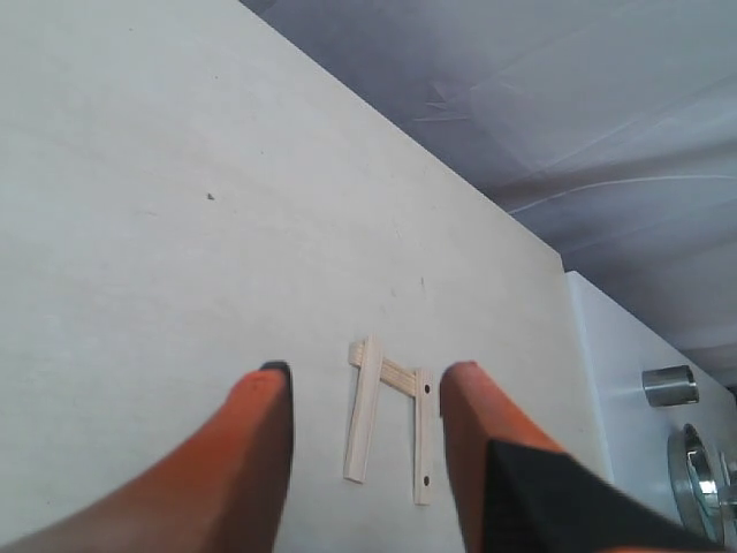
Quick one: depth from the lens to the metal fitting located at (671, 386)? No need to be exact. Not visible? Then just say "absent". 111 cm.
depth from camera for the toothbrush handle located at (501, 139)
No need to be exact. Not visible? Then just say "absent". absent
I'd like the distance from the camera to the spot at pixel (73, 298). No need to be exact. 30 cm.
